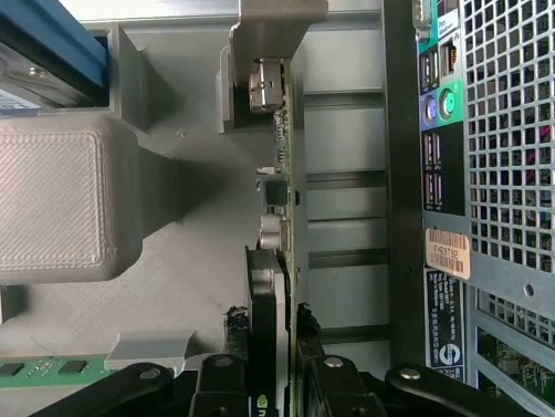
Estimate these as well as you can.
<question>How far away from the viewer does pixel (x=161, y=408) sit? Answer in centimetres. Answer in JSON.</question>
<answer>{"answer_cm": 9.6}</answer>
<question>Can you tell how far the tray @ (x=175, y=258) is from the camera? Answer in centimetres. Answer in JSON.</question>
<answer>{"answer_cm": 21.3}</answer>
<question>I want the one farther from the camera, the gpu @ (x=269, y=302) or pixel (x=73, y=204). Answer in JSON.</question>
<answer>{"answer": "gpu @ (x=269, y=302)"}</answer>
